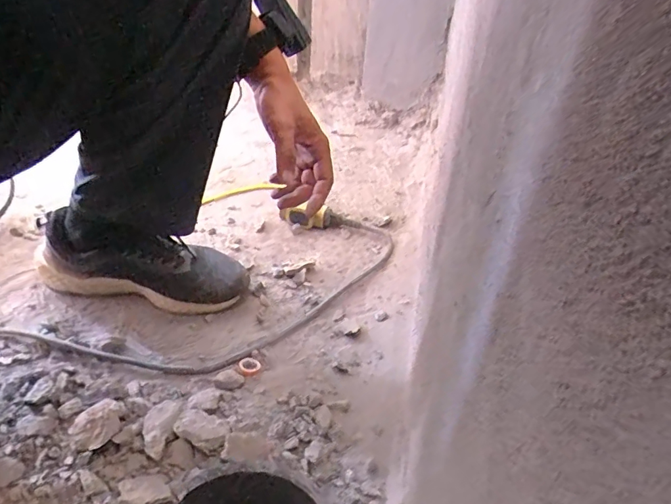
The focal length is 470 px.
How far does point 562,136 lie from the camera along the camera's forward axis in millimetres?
140

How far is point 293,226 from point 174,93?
16.68 inches

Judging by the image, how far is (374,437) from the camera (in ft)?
1.586

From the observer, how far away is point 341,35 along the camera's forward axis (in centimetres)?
133.2

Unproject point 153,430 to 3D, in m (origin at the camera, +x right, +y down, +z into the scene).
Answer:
(-0.187, 0.183, 0.478)

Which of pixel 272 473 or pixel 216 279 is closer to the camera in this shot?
pixel 272 473

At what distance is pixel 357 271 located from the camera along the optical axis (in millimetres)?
739

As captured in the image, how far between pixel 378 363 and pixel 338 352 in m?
0.055

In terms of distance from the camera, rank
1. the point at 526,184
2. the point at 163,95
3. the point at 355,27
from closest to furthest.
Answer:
the point at 526,184 → the point at 163,95 → the point at 355,27

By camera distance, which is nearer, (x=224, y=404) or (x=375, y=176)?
(x=224, y=404)

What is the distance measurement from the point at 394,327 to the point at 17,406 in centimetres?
43.7

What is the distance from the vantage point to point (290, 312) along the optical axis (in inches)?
25.89

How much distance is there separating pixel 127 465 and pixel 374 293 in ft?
1.239

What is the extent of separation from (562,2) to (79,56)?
1.183 ft

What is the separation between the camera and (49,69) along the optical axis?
37.2 cm

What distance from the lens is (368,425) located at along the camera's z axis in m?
0.497

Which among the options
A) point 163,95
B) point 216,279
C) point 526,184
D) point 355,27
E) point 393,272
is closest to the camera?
point 526,184

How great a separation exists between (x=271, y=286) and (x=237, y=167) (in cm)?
44.9

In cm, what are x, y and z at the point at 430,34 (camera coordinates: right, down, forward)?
(22.3, -50.8, 109.0)

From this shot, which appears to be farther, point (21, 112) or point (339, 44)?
point (339, 44)

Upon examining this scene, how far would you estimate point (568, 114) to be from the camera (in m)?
0.136

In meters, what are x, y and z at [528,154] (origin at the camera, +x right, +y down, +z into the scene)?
(0.073, -0.037, 0.177)

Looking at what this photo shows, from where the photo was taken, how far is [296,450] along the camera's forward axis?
478mm
